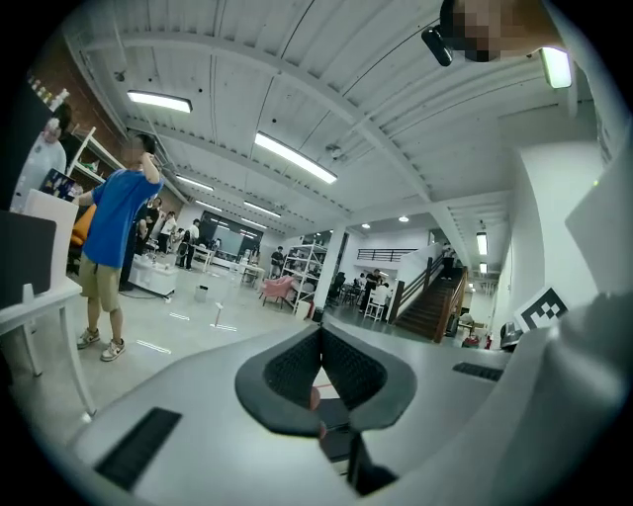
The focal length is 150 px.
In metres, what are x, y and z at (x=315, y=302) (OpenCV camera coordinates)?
(-0.092, 1.353, 3.715)

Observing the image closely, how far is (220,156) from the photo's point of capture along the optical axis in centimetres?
227.1

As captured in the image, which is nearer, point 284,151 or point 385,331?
point 284,151

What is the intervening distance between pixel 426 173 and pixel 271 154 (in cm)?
253.3

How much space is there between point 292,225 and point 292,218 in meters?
0.299

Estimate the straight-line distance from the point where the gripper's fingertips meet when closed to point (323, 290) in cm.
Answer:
381.0

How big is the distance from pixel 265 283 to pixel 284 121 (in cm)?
337.4

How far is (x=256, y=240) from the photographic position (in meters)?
4.844

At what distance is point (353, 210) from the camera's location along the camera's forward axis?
363.3 cm

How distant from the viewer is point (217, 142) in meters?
2.152

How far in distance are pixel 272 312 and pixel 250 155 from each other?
3.315 m

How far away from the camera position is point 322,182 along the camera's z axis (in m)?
2.831

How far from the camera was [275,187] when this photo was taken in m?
3.552

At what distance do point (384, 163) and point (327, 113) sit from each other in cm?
104.5

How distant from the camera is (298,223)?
5.177 metres

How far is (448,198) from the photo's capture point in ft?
5.805

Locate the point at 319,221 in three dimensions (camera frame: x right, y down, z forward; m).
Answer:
(0.047, -0.982, 5.084)

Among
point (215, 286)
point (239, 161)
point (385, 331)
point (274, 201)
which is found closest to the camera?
point (239, 161)

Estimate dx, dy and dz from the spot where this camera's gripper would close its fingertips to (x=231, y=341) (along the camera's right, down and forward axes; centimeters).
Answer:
(-110.3, 110.2, 145.6)

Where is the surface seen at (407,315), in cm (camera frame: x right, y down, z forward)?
(270.0, 198.5, 392.8)

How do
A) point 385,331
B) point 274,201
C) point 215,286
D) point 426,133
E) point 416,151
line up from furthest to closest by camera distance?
point 274,201, point 215,286, point 385,331, point 416,151, point 426,133

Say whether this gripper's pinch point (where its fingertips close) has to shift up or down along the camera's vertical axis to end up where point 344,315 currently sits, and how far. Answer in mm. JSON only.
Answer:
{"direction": "down", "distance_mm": 1640}

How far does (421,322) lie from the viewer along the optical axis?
3.392m

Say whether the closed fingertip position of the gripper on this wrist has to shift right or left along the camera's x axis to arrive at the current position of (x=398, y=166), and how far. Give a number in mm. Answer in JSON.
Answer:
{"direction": "right", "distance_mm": 985}

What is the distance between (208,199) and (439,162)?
19.640 feet

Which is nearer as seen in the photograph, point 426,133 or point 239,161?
point 426,133

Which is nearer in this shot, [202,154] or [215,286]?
[202,154]
